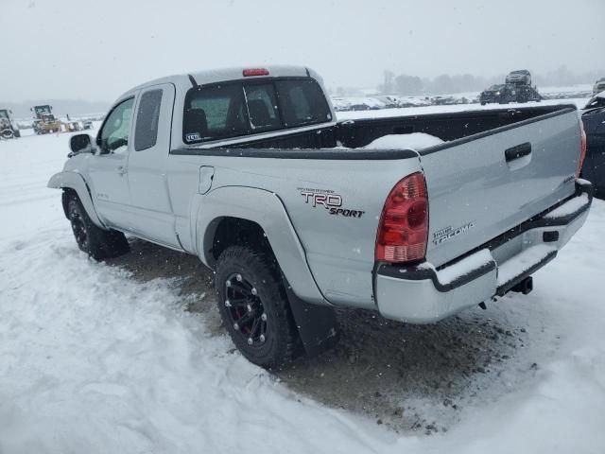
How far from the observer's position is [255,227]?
3107 mm

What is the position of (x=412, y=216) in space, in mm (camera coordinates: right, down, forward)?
(521, -51, 2061)

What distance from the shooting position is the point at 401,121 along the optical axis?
4.24 metres

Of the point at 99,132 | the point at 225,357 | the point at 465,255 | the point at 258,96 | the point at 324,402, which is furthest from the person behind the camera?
the point at 99,132

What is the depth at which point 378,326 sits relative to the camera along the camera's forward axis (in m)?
3.61

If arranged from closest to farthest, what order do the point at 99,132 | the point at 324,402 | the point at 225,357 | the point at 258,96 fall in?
1. the point at 324,402
2. the point at 225,357
3. the point at 258,96
4. the point at 99,132

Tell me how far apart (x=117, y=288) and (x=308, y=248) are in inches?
125

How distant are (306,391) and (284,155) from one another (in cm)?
159

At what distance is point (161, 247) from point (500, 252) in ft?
15.6

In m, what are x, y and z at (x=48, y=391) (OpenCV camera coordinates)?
(-1.78, 1.15, 3.06)

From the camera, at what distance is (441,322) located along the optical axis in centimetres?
355

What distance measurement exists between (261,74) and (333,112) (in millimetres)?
975

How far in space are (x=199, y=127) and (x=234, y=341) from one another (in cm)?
177

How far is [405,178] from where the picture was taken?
6.62 feet

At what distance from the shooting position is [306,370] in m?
3.16

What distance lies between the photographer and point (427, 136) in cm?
369

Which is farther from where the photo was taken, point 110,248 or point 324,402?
point 110,248

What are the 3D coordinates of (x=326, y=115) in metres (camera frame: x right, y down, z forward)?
(0.26, -1.18, 4.61)

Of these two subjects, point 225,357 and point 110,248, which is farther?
point 110,248

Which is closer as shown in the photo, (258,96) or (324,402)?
(324,402)

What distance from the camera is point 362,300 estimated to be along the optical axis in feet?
7.68

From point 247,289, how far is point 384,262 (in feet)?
4.26

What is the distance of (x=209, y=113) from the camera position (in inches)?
147
